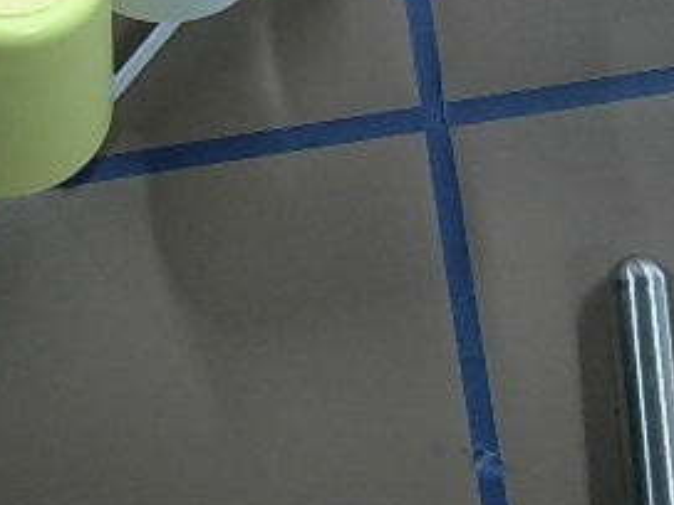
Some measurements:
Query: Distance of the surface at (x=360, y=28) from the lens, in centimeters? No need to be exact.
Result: About 45 cm.
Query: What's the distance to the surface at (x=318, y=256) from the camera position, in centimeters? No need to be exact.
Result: The camera is 45 cm from the surface at (x=318, y=256).
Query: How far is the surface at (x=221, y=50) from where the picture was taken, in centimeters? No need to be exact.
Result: The camera is 45 cm from the surface at (x=221, y=50).
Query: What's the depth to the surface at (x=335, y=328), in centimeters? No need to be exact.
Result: 45 cm from the camera.
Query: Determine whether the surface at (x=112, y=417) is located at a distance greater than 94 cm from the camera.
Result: no
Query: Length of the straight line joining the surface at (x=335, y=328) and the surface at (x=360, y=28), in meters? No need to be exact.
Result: approx 0.12 m
